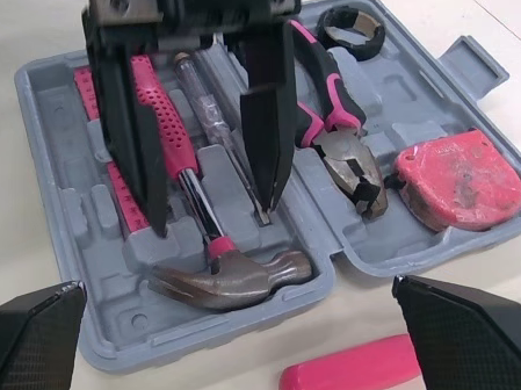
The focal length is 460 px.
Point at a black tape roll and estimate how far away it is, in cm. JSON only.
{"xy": [345, 17], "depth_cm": 31.1}
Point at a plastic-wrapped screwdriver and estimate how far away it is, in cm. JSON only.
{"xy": [202, 101], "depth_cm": 26.9}
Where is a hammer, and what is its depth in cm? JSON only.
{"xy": [238, 283], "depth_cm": 20.6}
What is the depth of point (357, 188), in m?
0.229
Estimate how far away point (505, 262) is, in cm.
23.6
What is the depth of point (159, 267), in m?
0.213
